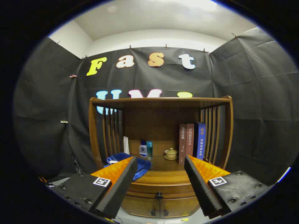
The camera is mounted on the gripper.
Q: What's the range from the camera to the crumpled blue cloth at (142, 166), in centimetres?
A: 39.7
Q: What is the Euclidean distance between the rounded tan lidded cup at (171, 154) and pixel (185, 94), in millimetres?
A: 752
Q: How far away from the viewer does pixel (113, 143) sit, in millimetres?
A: 522
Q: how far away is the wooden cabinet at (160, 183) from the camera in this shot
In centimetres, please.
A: 30.7
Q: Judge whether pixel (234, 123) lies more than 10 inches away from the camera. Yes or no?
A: Yes.
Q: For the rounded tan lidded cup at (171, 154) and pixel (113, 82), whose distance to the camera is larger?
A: pixel (113, 82)
